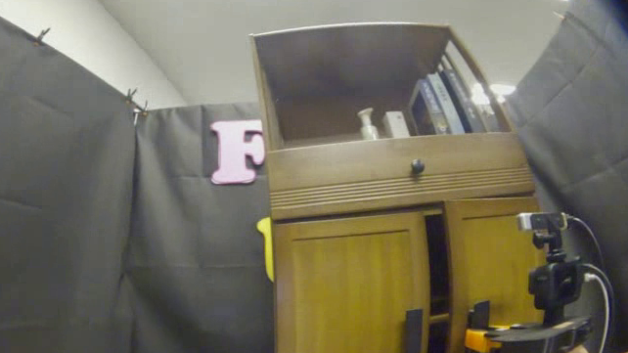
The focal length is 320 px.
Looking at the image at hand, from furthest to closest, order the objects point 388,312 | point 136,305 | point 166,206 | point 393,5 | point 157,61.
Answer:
1. point 157,61
2. point 393,5
3. point 166,206
4. point 136,305
5. point 388,312

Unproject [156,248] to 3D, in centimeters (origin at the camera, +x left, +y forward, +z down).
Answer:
(58.1, 102.5, 30.4)

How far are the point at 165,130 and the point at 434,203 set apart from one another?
1.228 m

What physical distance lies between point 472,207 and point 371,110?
496 mm

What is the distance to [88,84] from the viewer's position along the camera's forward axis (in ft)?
3.536

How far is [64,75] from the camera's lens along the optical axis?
92.0 cm

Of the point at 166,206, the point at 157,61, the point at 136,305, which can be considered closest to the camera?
the point at 136,305

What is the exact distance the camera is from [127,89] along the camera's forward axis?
1.459m

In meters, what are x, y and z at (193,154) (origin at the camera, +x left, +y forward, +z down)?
(0.519, 1.290, -0.120)

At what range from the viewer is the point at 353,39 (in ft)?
2.917

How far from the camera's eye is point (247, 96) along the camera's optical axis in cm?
315.6

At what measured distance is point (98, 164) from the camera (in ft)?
3.269

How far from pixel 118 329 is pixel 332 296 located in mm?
793

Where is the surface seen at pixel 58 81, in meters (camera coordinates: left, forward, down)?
(0.944, 0.879, -0.483)

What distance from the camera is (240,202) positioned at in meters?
1.198

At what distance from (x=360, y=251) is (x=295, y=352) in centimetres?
23.6

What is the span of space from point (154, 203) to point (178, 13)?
1.940 metres

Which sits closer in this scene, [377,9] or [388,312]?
[388,312]

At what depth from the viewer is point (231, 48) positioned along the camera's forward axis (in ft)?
8.254

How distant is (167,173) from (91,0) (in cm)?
193.8

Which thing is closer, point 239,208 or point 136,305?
point 136,305

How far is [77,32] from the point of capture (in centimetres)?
142.1

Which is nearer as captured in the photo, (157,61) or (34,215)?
(34,215)
